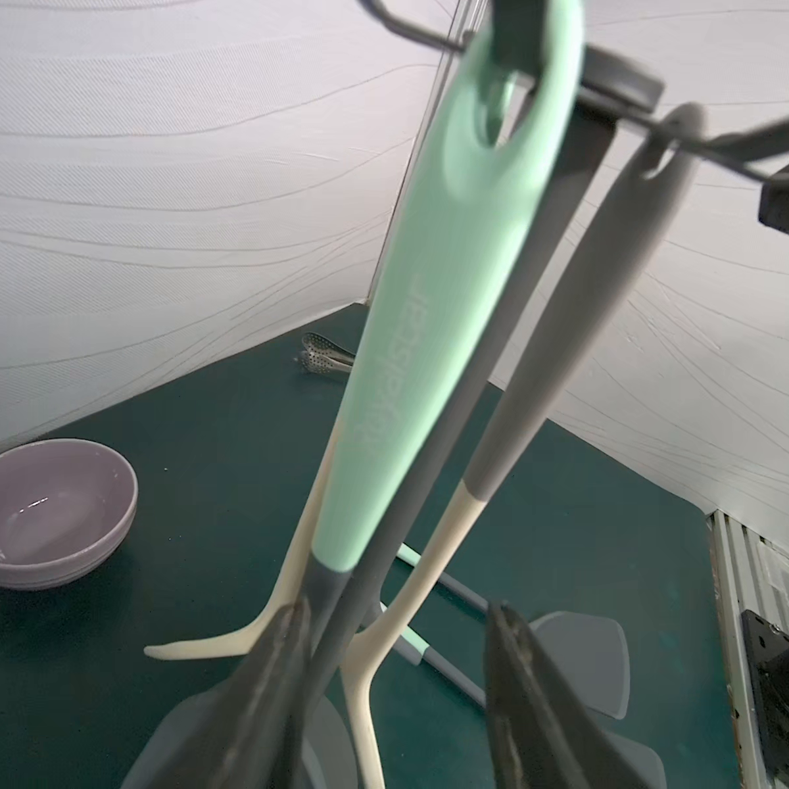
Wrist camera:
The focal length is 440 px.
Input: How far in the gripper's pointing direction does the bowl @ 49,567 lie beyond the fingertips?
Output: about 15.1 cm
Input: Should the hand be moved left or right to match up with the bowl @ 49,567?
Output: left
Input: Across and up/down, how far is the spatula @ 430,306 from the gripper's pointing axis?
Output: 0.5 cm to the right / 6.6 cm up
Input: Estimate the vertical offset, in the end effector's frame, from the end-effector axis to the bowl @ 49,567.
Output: 15.2 cm down
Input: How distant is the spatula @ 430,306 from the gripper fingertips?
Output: about 6.7 cm
